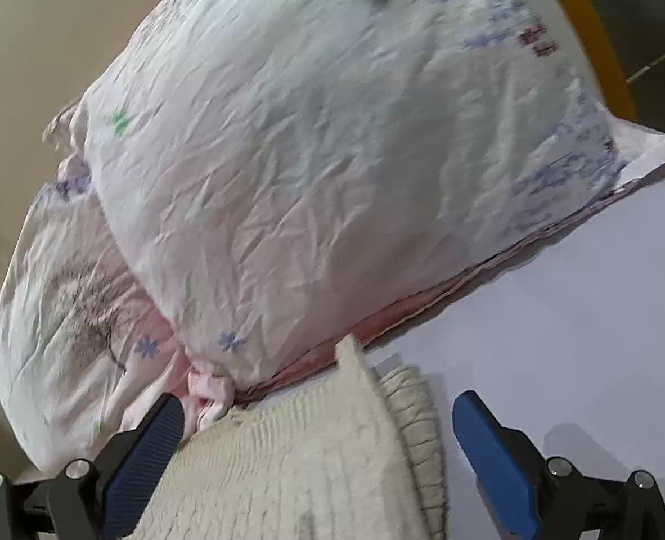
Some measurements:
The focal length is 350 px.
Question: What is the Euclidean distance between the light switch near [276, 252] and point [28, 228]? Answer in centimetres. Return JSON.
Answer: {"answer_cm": null}

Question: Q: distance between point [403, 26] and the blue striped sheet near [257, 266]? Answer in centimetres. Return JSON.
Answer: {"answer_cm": null}

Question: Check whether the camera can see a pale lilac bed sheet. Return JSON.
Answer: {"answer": true}

